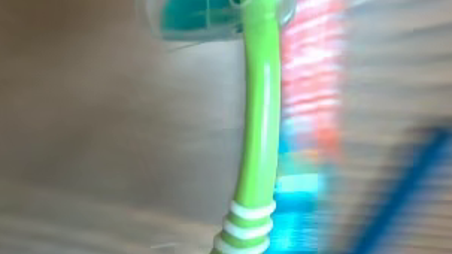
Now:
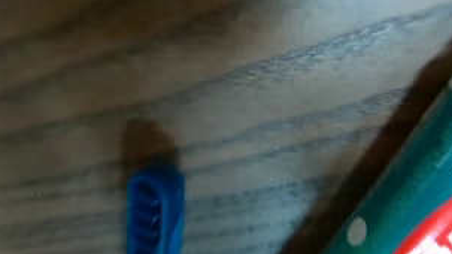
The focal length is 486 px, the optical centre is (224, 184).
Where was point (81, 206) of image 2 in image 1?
[379, 134]
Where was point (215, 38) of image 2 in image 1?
out of view
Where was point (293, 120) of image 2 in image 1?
out of view
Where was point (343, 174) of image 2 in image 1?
out of view
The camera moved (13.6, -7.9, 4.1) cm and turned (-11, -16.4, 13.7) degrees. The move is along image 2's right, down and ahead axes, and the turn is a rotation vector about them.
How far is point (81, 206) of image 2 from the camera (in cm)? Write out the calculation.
In image 1: (379, 134)
Lens distortion: small
Corrected for the turn = (379, 134) rotated by (11, 16.4, -13.7) degrees = (532, -41)
Shift in x = 532 - 81 = 451 px
Pixels from centre = 532 - 224 = 308 px
Depth = (focal length × move right - pixels from centre × move ahead) / shift = (486 × 13.6 - 308 × 4.1) / 451 = (6609.6 - 1262.8) / 451 = 5346.8 / 451 = 11.9 cm
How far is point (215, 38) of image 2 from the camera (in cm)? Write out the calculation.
In image 1: out of view, so can't triangulate
Depth by eye ≈ 9.8 cm
